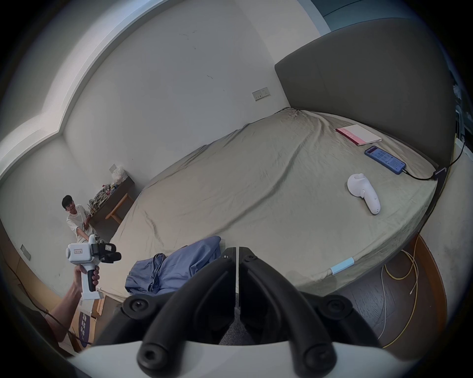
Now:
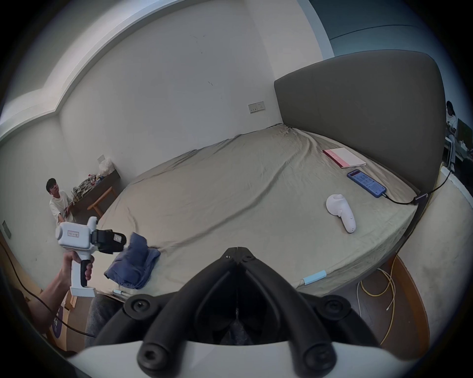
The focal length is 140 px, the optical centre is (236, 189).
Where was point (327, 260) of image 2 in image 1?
[354, 245]
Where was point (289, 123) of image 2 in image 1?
[297, 105]
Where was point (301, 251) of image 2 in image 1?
[326, 239]
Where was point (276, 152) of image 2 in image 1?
[288, 136]
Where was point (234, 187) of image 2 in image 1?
[249, 177]
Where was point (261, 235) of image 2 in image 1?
[283, 225]
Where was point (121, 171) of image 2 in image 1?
[134, 177]
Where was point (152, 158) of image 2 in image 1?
[163, 160]
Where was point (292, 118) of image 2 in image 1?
[299, 101]
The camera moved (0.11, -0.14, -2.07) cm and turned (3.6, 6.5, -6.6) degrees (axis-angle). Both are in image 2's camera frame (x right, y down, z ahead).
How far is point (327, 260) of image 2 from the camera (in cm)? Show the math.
Same point in image 1: (354, 245)
Lens distortion: too large to triangulate
Depth by eye: about 24.6 cm
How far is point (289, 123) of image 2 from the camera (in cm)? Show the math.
Same point in image 1: (297, 105)
Lens distortion: too large to triangulate
Depth by eye: about 123.4 cm
